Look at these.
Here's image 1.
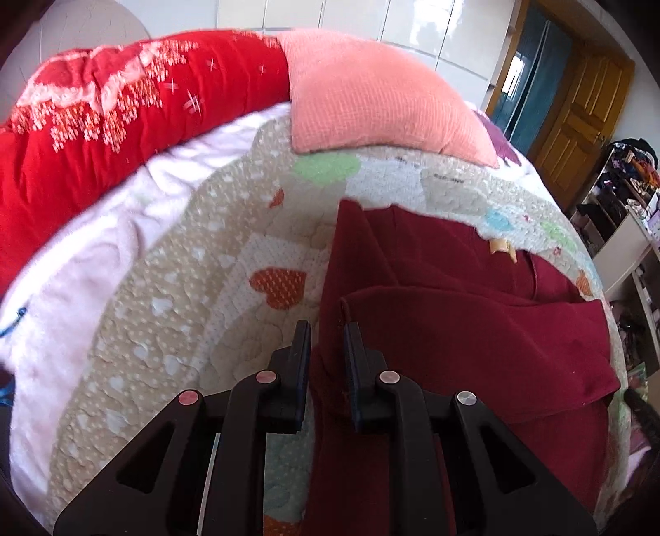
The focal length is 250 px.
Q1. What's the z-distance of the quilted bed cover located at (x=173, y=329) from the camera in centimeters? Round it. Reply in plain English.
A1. It's roughly 16 cm from the lens.

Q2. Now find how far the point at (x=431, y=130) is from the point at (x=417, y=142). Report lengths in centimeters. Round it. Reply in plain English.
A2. Roughly 3 cm.

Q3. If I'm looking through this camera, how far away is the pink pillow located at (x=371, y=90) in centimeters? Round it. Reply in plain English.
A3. It's about 29 cm away.

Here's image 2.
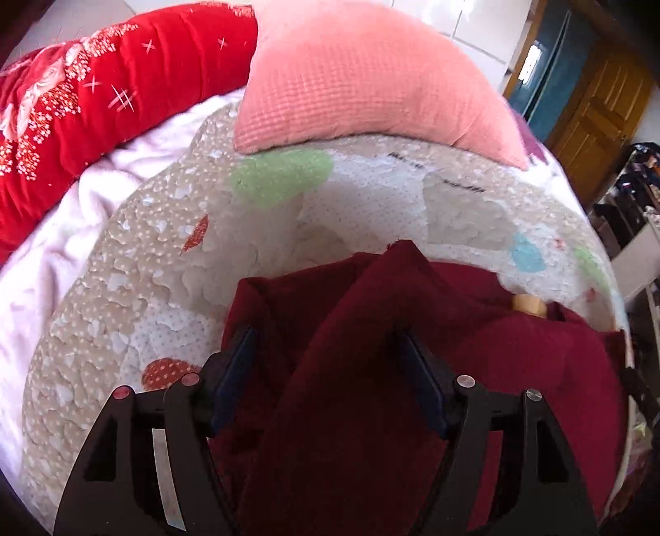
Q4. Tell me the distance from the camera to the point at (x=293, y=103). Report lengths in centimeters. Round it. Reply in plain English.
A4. The depth is 19 cm.

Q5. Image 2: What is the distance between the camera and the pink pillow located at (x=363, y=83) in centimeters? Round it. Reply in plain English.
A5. The depth is 19 cm.

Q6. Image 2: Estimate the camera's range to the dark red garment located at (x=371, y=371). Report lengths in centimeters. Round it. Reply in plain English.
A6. About 11 cm.

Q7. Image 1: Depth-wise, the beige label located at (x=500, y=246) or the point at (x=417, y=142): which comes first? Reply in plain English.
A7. The beige label located at (x=500, y=246), by the look of it.

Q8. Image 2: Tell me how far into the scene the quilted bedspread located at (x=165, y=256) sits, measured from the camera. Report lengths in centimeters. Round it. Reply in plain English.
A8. Close to 16 cm.

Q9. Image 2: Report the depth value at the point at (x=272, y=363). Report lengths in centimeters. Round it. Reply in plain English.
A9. Roughly 11 cm from the viewpoint.

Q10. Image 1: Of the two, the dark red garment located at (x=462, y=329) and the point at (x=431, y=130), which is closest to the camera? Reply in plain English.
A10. Should be the dark red garment located at (x=462, y=329).

